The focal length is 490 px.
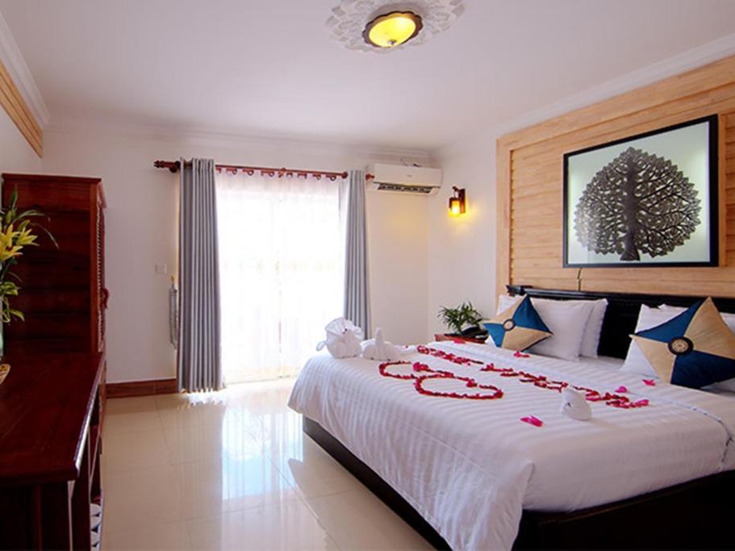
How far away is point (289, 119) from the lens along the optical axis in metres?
4.53

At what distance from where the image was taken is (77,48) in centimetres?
303

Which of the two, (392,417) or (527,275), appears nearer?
(392,417)

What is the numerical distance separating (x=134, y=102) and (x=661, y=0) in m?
3.75

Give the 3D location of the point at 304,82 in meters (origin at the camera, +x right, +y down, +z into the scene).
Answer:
(-0.46, -1.42, 3.61)

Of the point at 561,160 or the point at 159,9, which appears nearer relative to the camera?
the point at 159,9

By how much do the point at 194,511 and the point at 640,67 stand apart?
387 cm

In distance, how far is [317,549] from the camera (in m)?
2.19

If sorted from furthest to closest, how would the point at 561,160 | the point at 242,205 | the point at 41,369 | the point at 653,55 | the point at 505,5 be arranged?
the point at 242,205
the point at 561,160
the point at 653,55
the point at 505,5
the point at 41,369

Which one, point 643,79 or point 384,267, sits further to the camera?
point 384,267

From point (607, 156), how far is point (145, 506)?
3.75 meters

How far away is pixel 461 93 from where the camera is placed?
385cm

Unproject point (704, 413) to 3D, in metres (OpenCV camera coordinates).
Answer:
(1.43, 0.59, 2.08)

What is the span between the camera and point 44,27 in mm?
2762

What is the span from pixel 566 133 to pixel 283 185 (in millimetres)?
2808

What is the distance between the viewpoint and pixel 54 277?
10.9ft

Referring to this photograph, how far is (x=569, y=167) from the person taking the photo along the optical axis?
391 cm

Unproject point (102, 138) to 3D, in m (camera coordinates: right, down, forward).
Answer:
(-2.49, -1.29, 4.60)

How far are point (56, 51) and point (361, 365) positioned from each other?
9.04 feet

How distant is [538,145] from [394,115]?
130 cm

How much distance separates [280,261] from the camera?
522 cm

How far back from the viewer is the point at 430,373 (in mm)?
2907

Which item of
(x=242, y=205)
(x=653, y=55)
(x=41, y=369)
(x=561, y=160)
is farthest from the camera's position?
(x=242, y=205)
